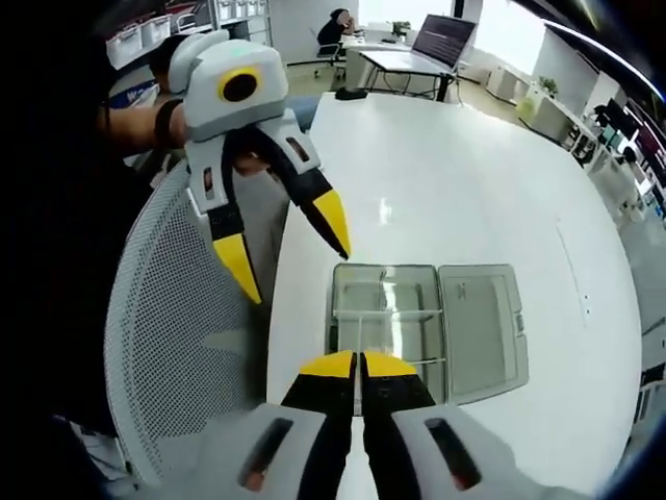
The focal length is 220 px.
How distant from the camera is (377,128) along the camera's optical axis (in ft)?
1.506

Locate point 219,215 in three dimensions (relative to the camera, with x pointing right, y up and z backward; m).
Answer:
(-0.083, 0.025, -0.120)

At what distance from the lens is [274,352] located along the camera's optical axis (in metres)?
0.236

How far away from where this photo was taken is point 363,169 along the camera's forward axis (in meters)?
0.384

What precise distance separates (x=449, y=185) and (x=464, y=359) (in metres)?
0.306

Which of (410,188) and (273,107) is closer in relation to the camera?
(273,107)

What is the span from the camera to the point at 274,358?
0.762 feet

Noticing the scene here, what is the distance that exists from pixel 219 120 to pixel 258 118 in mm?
32

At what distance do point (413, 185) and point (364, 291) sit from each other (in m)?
0.214

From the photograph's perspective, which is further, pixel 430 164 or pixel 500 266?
pixel 430 164

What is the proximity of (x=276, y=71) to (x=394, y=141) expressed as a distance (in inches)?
15.40

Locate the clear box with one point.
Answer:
(416,322)

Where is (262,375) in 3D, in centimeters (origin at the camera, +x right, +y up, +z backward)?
(-11.9, -16.6, -25.0)

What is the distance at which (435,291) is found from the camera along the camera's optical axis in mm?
235

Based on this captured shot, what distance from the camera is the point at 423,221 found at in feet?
1.082

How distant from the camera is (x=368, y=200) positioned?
1.139 feet

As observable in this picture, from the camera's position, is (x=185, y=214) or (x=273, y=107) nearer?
(x=273, y=107)

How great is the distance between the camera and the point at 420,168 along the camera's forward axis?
39.2cm

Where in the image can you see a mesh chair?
[173,344]
